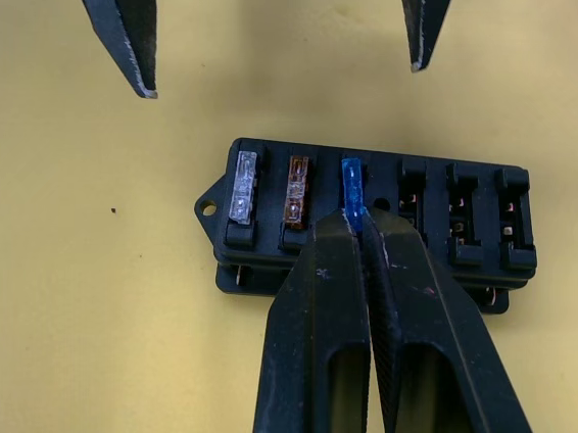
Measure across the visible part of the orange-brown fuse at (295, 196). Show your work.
Real size: about 2.0 cm
Endpoints: (292, 227), (299, 157)
Size in the image = sqrt((299 - 292)^2 + (227 - 157)^2) = 70 px
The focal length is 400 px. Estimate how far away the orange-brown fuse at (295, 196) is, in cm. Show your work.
Distance from the camera = focal length * real size / size in the image = 400 * 2.0 / 70 = 11.4 cm
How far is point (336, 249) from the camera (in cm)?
7.3
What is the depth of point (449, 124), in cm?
14.8
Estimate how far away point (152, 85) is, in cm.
9.9
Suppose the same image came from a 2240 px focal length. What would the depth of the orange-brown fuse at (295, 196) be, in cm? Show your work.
Distance from the camera = focal length * real size / size in the image = 2240 * 2.0 / 70 = 64.0 cm
